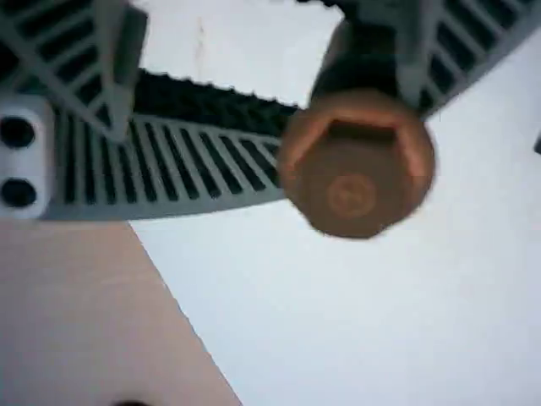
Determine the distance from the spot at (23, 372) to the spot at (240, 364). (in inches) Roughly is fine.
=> 5
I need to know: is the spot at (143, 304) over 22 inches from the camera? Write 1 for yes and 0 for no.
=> 0
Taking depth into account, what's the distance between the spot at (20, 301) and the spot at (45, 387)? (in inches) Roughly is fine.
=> 2
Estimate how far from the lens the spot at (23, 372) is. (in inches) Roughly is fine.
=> 9
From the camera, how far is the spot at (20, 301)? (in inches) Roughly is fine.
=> 9
